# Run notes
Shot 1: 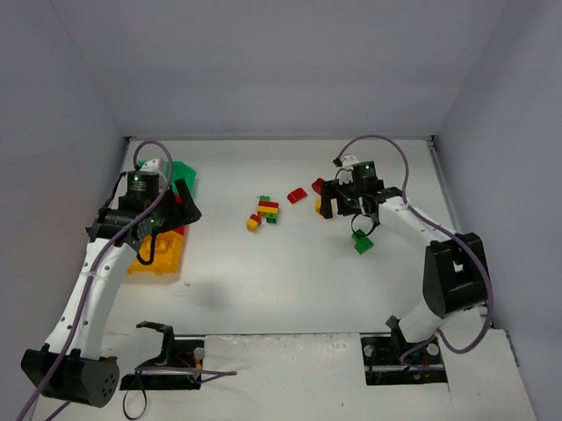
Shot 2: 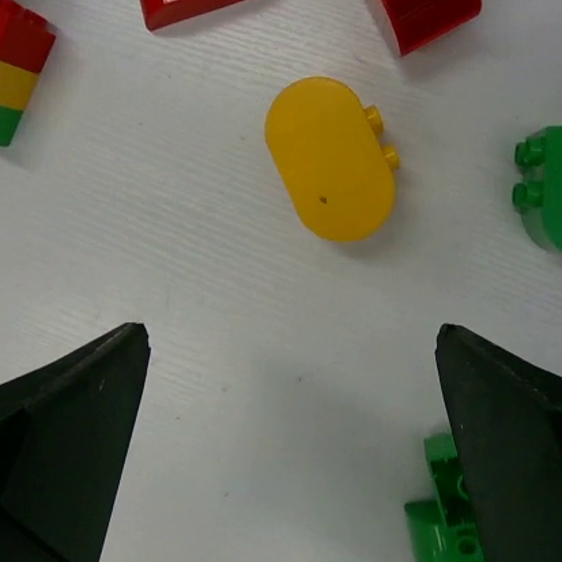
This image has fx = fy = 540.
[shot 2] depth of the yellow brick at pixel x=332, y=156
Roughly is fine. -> Around 8 inches
